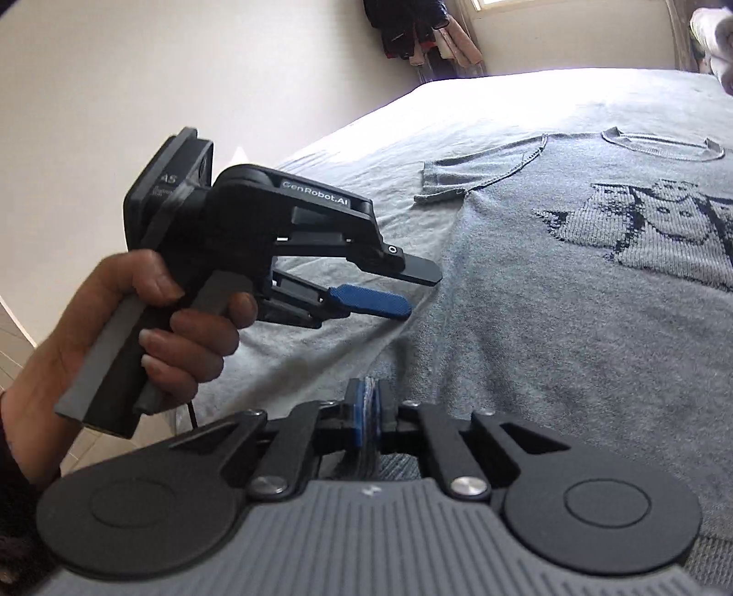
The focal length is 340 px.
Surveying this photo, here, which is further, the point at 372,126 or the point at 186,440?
the point at 372,126

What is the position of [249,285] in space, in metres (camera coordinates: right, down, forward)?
(-0.062, -0.010, 0.169)

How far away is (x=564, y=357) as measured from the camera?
0.152 m

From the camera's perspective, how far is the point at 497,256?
0.777 ft

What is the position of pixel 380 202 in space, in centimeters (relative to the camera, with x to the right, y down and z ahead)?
(1.4, -12.6, 41.2)

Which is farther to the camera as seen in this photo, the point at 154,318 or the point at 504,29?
the point at 504,29

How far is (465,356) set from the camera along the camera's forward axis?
18.1cm

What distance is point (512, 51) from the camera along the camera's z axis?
1.764 m

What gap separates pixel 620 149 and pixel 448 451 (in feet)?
1.404

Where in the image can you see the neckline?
[664,146]

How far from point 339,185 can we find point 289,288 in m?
0.386

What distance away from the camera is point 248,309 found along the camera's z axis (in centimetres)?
16.0

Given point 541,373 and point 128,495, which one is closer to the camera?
point 128,495

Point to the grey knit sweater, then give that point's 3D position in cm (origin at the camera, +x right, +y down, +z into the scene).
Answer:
[572, 321], at (11.3, 0.9, 16.6)

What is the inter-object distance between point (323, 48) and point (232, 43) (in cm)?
62.3

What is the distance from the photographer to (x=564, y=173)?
0.979 ft

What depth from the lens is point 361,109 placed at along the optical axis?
1977mm

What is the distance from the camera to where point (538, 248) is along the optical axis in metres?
0.224

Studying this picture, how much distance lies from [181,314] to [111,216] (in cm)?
140.4
